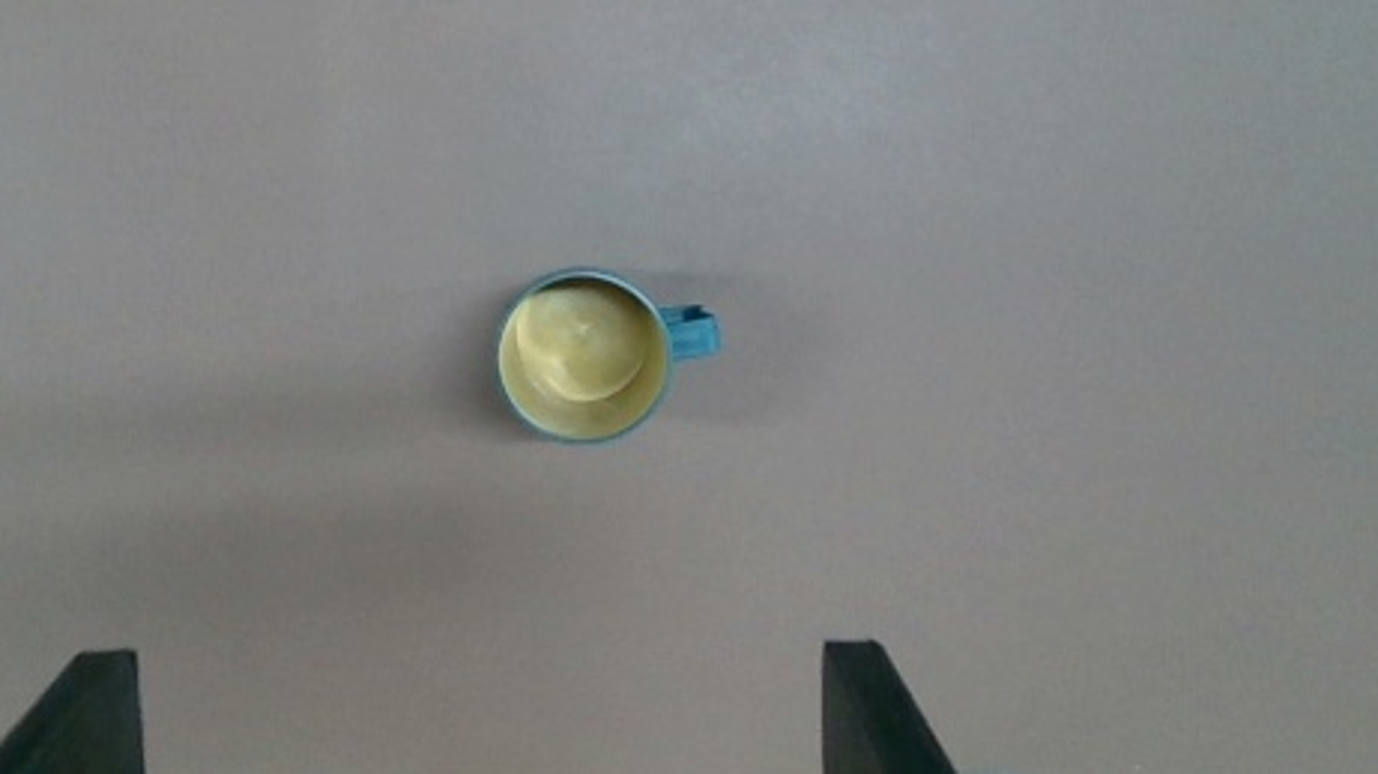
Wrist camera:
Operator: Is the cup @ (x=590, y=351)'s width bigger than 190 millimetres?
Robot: no
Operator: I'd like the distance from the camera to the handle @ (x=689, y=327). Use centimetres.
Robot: 59.3 centimetres
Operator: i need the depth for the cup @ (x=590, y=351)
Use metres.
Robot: 0.617 metres
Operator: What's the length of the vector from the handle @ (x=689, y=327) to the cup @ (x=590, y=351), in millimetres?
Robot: 57 millimetres
